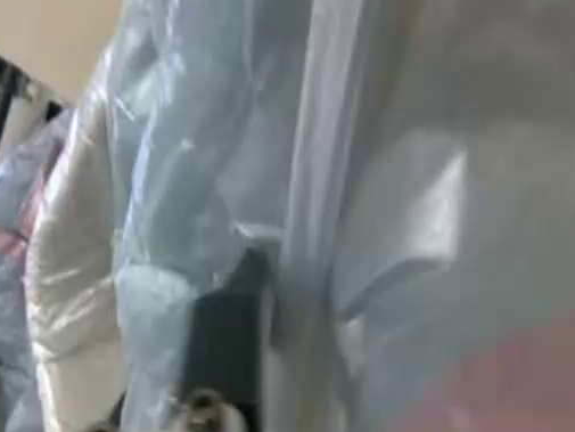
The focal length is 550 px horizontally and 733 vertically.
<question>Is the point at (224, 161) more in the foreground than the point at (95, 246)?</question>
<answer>Yes.</answer>
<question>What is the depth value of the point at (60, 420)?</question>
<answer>Around 0.218 metres.</answer>
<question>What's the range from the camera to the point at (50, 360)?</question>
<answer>Around 0.219 metres.</answer>
